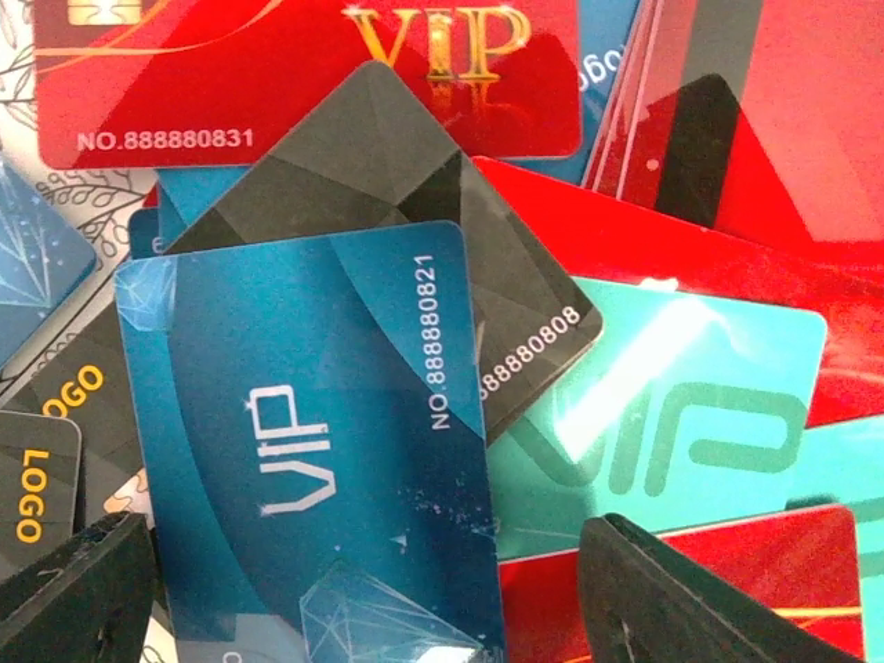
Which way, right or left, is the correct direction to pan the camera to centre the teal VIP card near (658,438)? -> right
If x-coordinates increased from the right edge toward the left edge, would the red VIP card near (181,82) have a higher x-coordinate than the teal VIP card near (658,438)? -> yes
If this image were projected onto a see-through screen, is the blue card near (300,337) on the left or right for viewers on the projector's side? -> left
